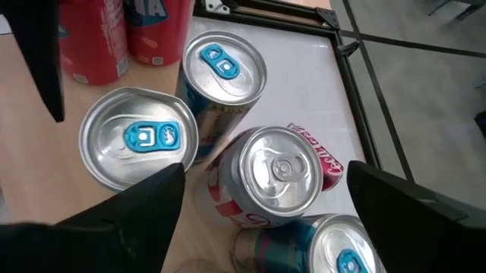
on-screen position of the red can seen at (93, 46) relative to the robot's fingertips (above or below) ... above
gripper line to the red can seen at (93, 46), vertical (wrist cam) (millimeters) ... 54 up
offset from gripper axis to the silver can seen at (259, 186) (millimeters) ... 1 left, 19 down
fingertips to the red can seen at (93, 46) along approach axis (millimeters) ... 111
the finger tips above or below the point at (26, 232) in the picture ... above
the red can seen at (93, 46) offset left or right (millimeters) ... 130 left
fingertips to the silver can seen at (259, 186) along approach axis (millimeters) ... 22
